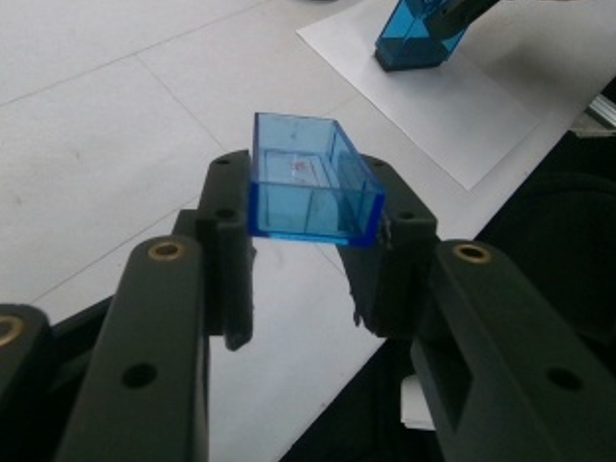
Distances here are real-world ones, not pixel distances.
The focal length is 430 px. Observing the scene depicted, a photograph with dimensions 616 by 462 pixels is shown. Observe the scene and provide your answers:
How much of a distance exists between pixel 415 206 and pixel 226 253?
0.042 metres

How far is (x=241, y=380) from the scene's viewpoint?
17.1 centimetres

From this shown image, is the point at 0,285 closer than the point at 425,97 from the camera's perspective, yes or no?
Yes

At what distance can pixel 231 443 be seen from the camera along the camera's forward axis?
15.9 centimetres

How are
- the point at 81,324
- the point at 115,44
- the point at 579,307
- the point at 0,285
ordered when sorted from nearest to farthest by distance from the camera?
the point at 81,324
the point at 0,285
the point at 115,44
the point at 579,307

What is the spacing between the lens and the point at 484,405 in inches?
2.47

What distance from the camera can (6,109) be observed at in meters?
0.188

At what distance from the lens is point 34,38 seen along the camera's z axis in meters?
0.212

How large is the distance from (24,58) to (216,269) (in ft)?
0.650

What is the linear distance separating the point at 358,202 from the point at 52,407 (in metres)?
0.066

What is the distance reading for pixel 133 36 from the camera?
0.234 meters

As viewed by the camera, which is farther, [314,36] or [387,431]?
[314,36]

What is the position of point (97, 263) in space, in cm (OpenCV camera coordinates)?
(-8.8, 1.4, 17.1)

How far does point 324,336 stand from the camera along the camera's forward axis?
0.627 ft

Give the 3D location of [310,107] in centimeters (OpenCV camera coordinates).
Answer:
(0.1, -7.3, 25.3)

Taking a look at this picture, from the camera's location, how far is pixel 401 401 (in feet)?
0.777

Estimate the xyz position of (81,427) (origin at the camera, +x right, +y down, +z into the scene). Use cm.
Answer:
(-2.5, 2.2, 4.5)

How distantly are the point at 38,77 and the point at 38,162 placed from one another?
0.170 ft

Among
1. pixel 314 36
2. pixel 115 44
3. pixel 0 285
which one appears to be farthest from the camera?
pixel 314 36

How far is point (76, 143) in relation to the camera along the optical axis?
192mm

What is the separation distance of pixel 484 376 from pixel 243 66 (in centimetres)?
23.0

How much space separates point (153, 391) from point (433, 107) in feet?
0.908
